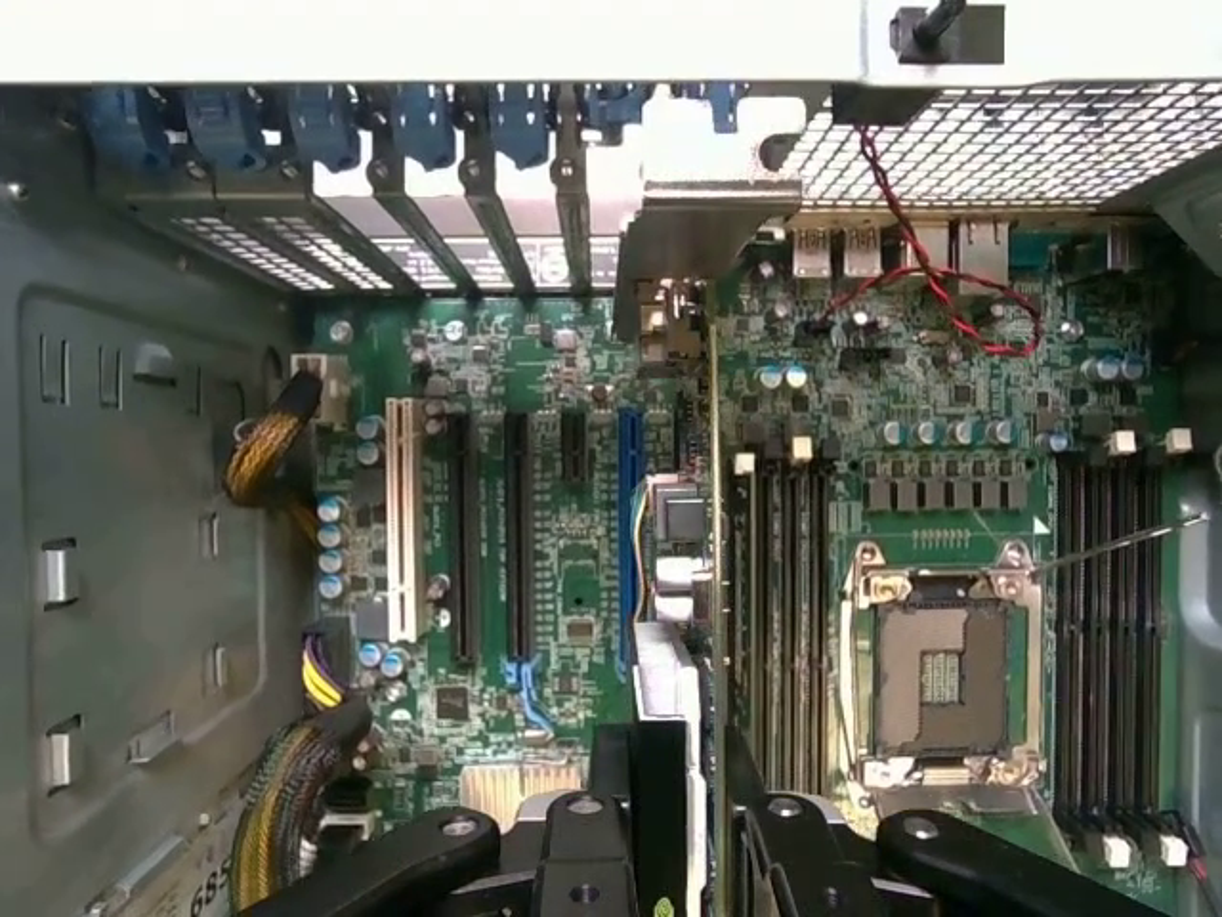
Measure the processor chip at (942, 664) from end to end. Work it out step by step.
Real size ≈ 5.7 cm
Endpoints: (942, 602), (942, 755)
Size in pixels = 755 - 602 = 153 px
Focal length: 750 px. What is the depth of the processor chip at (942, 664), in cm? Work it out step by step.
Depth = focal length · real size / size in pixels = 750 · 5.7 / 153 = 27.9 cm
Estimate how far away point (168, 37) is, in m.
0.123
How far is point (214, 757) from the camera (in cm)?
21.7
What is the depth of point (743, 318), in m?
0.277
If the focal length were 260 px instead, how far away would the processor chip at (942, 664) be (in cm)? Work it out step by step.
Depth = focal length · real size / size in pixels = 260 · 5.7 / 153 = 9.7 cm
